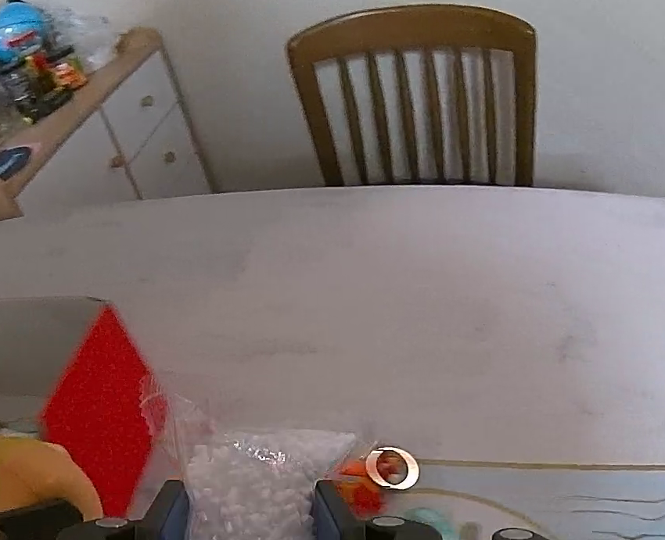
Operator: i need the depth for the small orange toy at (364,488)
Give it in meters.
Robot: The z-distance from the camera to the small orange toy at (364,488) is 0.319 meters.
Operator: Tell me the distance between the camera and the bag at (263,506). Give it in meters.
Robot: The range from the camera to the bag at (263,506) is 0.120 meters.
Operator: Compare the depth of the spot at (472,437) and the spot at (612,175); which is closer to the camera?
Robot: Depth-wise, of the spot at (472,437) and the spot at (612,175), the nearer is the spot at (472,437).
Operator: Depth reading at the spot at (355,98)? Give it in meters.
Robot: From the lens, the spot at (355,98) is about 1.098 meters away.
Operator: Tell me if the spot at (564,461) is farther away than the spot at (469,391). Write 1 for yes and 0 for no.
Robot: 0
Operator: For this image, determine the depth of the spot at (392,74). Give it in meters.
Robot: The camera depth at the spot at (392,74) is 1.066 meters.
